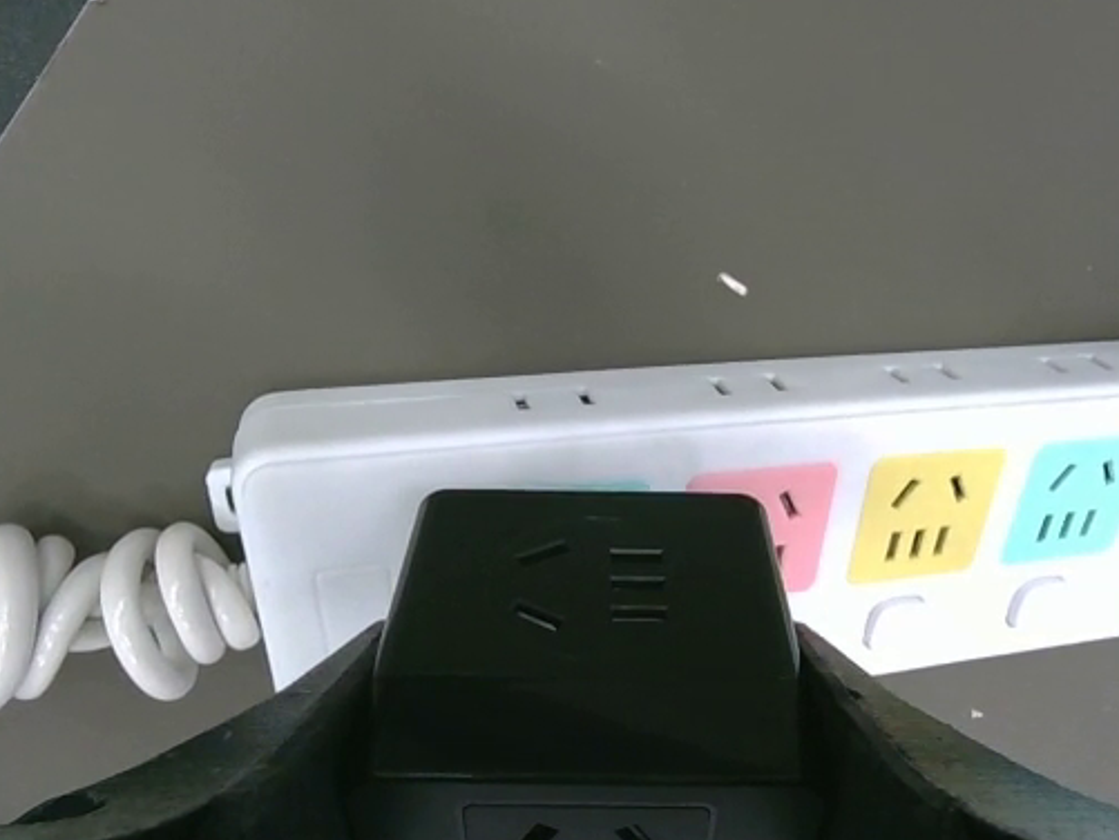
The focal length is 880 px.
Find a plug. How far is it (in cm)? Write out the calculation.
Location: (586, 805)
Edges: (371, 748), (802, 748)
Apparent size = 802 - 371 = 431 px
Real size ~ 5.3 cm
Depth = focal length * real size / apparent size = 880 * 5.3 / 431 = 10.8 cm
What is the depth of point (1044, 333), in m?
0.218
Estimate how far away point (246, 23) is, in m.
0.142
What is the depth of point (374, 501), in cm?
16.3
